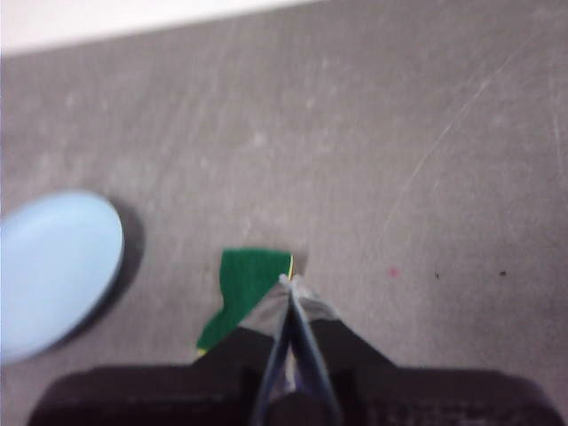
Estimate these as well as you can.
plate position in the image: <53, 267>
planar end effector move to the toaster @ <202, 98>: Not found
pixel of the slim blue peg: Slim blue peg not visible
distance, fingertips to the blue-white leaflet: Blue-white leaflet not found
